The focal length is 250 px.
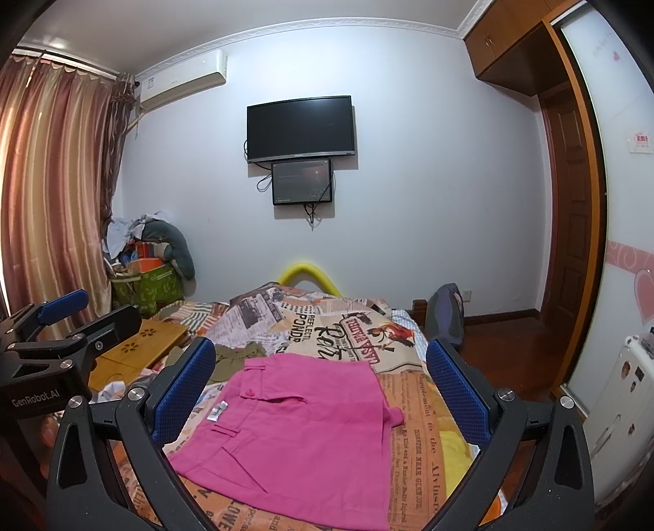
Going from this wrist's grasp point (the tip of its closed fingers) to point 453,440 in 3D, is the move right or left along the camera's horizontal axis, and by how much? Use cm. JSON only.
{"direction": "right", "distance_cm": 25.8}

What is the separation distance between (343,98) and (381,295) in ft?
4.735

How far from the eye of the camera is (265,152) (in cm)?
156.8

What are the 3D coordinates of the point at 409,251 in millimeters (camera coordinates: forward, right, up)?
(1720, 640, 136)

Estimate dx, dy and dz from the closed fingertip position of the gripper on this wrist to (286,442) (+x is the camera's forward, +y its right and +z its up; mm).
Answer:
(202, -54, -235)

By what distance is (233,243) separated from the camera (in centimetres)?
181.3

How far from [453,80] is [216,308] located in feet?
7.686

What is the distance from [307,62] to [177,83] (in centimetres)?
107.5

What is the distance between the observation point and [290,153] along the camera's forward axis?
5.109 feet

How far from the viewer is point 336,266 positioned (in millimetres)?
1791

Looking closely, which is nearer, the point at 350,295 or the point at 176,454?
the point at 176,454

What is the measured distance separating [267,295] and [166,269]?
46.03 inches

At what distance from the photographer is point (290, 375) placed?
0.528m

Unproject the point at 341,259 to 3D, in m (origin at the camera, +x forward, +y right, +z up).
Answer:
(1.776, 0.157, 0.082)

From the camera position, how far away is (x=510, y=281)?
5.573 ft

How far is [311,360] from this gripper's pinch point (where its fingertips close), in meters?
0.516

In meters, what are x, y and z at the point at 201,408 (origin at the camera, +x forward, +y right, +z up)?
(0.404, -0.232, -0.270)

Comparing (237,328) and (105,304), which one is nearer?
(237,328)

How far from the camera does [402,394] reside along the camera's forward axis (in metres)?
0.494

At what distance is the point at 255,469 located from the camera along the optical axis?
0.255 m

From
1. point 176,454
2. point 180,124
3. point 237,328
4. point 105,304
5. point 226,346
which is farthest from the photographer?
point 180,124

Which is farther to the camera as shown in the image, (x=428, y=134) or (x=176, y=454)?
(x=428, y=134)

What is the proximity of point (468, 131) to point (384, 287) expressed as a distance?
139.4 centimetres

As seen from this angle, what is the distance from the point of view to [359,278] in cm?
179.8

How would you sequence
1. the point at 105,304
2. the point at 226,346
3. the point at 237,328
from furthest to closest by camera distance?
1. the point at 105,304
2. the point at 237,328
3. the point at 226,346

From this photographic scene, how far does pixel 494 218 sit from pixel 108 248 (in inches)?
120.58

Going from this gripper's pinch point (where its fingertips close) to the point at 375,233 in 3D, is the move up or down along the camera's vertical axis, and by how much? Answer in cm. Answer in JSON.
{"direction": "up", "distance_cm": 29.3}
